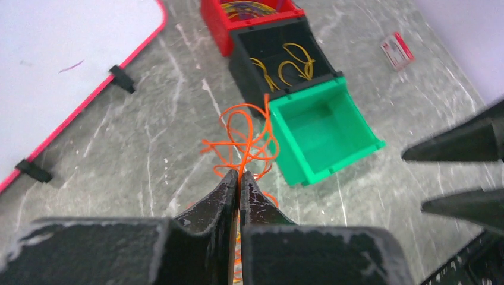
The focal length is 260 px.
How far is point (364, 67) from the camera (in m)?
0.522
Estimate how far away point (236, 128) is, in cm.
40.0
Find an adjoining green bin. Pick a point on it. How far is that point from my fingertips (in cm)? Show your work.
Where the fingertips would meet: at (240, 174), depth ≈ 14.9 cm
Adjoining green bin: at (326, 138), depth ≈ 43.6 cm
Ahead = object depth - fingertip depth = 43.6 - 14.9 = 28.7 cm
Right of the fingertips ≈ 13.4 cm
Down from the fingertips ≈ -2.8 cm
Straight-line distance = √(ahead² + right² + down²) = √(28.7² + 13.4² + (-2.8)²) = 31.8 cm
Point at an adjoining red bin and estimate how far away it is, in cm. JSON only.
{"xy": [221, 25], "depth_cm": 38.6}
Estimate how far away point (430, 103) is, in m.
0.539
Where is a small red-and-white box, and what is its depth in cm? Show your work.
Position in the image: (394, 47)
Opposite edges: (387, 36), (405, 65)
Size in pixels = √((405 - 387)² + (65 - 36)²) = 34 px
Real size ≈ 7.3 cm
Distance from the camera = focal length × real size / size in pixels = 260 × 7.3 / 34 = 55.8 cm
